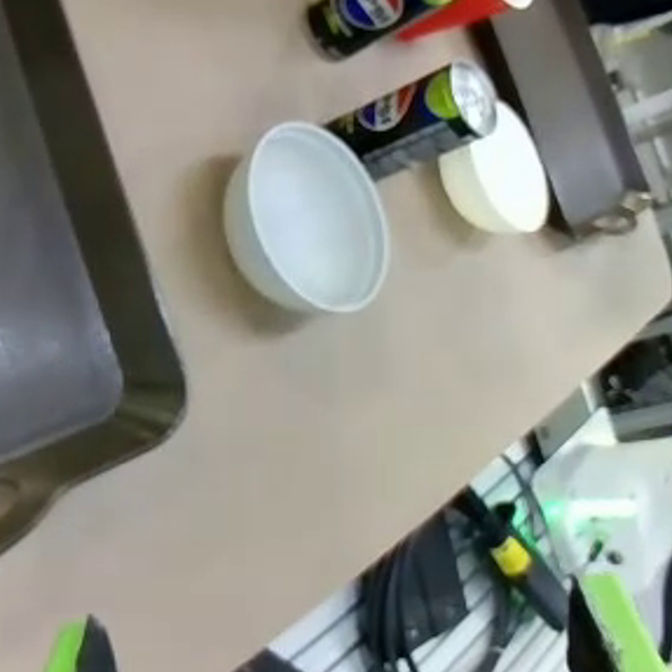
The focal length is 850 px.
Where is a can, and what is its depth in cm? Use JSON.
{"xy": [434, 113], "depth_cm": 51.6}
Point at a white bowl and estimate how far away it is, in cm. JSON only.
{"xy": [305, 216], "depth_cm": 52.2}
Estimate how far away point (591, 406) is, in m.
1.09
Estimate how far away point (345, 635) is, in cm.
70.3
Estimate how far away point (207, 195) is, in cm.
49.8
